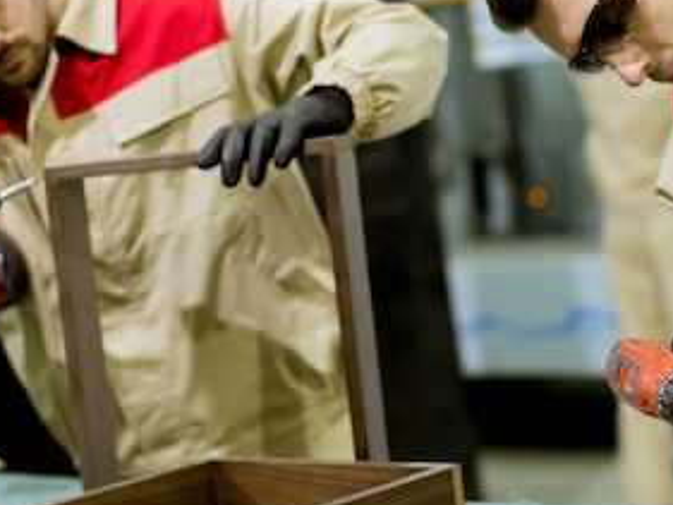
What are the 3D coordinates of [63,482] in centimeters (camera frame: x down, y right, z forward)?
(38, -45, 263)

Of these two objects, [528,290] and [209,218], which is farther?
[528,290]

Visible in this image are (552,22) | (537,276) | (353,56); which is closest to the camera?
(552,22)

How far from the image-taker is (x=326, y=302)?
2.54m

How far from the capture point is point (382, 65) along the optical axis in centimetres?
224

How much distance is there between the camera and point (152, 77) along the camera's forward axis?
98.1 inches

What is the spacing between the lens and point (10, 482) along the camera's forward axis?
8.93 ft

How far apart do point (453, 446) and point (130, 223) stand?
3.17 ft

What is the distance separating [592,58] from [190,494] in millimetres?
773

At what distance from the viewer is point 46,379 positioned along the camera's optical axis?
2703 mm

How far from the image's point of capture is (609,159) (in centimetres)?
410

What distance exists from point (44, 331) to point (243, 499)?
0.73m

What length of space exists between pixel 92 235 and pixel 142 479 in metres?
0.65

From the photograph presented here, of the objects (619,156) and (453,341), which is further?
(619,156)

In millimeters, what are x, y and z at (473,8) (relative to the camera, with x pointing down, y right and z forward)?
(-851, 475, 5426)

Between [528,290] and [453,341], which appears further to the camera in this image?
[528,290]

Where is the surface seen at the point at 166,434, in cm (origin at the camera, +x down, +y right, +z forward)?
(29, -27, 256)

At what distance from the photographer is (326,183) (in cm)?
201

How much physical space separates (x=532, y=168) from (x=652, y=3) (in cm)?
417

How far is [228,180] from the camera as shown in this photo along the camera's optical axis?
205cm

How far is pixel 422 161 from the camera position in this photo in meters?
3.06

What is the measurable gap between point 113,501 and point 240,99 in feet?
2.59

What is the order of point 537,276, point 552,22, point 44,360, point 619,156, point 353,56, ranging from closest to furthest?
point 552,22 < point 353,56 < point 44,360 < point 619,156 < point 537,276
